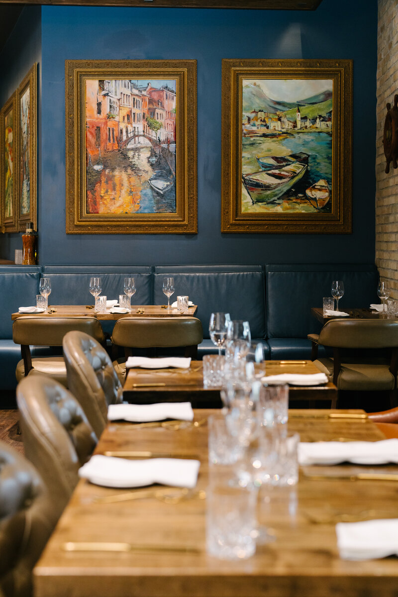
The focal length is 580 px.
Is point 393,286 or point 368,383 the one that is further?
point 393,286

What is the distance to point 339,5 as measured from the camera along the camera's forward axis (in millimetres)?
5332

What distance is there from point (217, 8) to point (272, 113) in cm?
102

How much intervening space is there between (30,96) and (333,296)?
3480 millimetres

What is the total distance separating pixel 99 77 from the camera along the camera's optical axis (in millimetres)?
5344

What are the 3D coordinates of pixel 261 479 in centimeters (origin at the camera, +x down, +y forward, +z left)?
(39, 125, -13)

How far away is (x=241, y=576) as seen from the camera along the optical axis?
3.01 feet

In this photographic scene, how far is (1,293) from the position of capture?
5.12 m

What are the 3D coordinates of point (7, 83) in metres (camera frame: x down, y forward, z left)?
(-2.60, 7.01, 2.32)

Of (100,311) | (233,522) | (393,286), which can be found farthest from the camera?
(393,286)

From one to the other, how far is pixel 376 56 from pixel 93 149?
2.77 meters

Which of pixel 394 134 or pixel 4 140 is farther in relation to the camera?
pixel 4 140

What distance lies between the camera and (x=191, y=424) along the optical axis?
175cm

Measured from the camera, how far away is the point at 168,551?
0.98 metres

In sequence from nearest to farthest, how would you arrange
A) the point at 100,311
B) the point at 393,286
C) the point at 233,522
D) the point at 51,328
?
the point at 233,522 → the point at 51,328 → the point at 100,311 → the point at 393,286

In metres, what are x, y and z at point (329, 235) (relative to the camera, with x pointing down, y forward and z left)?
(-0.60, 5.45, -1.23)

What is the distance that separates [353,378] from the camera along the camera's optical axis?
3664 mm

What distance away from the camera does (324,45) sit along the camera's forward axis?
535cm

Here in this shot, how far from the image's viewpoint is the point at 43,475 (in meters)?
1.41

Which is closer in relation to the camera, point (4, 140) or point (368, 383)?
point (368, 383)

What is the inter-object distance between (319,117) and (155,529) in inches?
194

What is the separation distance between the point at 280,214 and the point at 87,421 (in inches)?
156

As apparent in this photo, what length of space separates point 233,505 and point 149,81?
498cm
